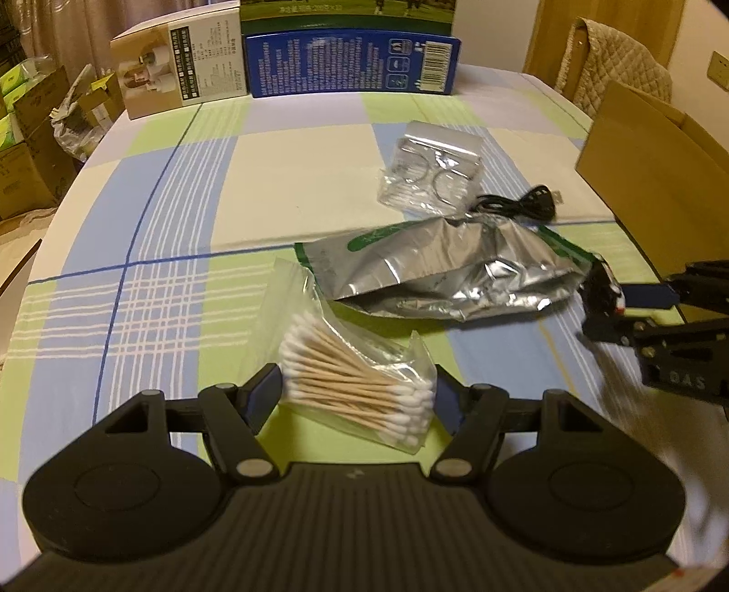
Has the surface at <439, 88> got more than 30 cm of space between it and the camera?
yes

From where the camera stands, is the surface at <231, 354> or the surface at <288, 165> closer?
surface at <231, 354>

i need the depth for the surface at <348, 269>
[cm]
18.0

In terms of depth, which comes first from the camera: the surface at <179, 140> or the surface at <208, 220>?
surface at <208, 220>

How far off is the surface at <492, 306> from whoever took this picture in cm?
19.0

